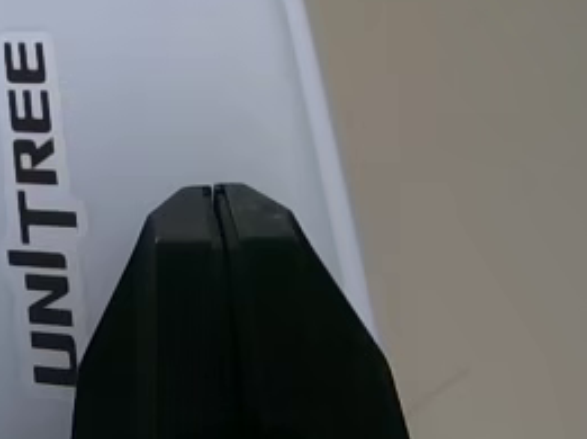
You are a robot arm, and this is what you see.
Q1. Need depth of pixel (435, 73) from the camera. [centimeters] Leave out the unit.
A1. 16.3

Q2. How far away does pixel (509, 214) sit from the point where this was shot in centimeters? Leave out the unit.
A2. 15.5

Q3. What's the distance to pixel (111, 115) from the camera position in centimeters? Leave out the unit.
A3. 13.4

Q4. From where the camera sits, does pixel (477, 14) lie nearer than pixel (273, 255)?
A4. nope

